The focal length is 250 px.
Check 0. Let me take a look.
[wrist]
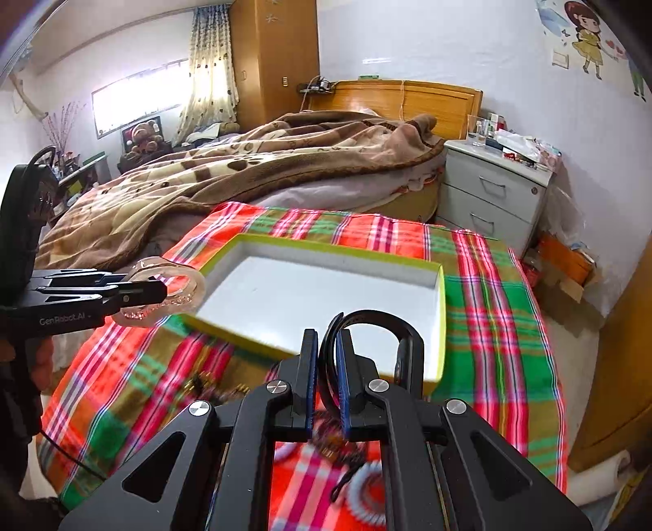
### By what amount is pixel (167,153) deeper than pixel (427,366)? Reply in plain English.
Around 57.2 in deeper.

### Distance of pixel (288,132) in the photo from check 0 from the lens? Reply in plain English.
Depth: 47.5 in.

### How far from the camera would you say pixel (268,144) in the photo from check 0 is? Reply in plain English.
Estimated at 40.2 in.

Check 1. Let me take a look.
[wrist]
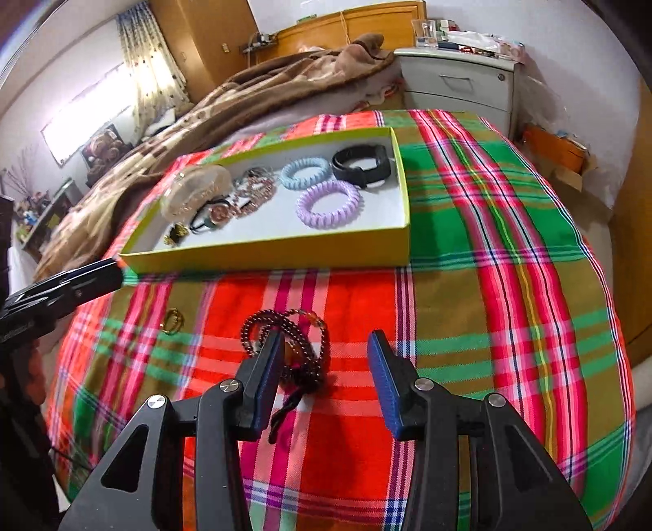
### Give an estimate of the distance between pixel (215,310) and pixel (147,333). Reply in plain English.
Somewhere around 3.0 in.

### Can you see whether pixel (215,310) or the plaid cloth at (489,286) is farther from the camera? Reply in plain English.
Farther: pixel (215,310)

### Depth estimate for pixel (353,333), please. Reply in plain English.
Estimated at 5.3 in.

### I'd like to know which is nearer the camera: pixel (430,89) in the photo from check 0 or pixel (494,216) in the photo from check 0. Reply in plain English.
Pixel (494,216) in the photo from check 0 is nearer the lens.

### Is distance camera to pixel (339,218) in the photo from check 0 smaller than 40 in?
yes

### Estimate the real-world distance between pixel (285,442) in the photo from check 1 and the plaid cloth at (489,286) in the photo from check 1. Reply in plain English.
My estimate is 5.6 in.

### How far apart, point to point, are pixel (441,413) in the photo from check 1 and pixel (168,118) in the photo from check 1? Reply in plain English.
They're about 104.4 in apart.

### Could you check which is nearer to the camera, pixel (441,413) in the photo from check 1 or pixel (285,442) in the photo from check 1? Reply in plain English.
Pixel (441,413) in the photo from check 1 sits closer.

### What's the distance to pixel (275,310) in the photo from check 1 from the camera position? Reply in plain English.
6.1 in from the camera.

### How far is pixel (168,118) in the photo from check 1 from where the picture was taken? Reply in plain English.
65.7 in, roughly.

